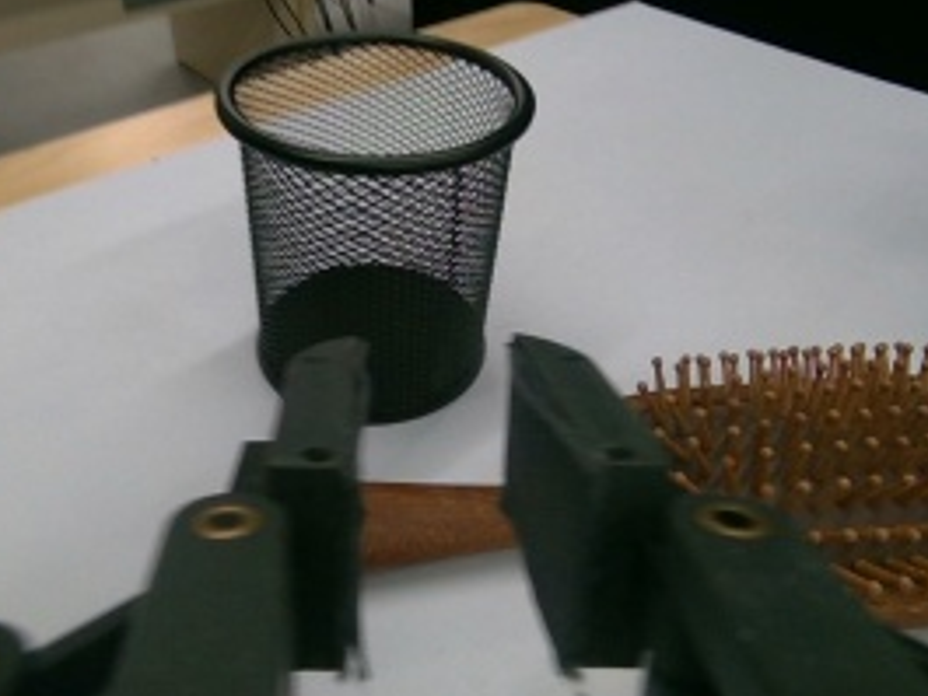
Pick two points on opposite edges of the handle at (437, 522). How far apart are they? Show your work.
Physical size ≈ 2.0 cm
Edges: (437, 487), (437, 561)
Size in the image = 561 − 487 = 74 px
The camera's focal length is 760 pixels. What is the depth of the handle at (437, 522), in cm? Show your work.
Depth = focal length × physical size ÷ size in the image = 760 × 2.0 ÷ 74 = 20.5 cm
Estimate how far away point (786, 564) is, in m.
0.065
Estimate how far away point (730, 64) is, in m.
0.475
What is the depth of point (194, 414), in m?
0.256
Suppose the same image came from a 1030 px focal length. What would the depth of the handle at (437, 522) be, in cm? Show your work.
Depth = focal length × physical size ÷ size in the image = 1030 × 2.0 ÷ 74 = 27.8 cm
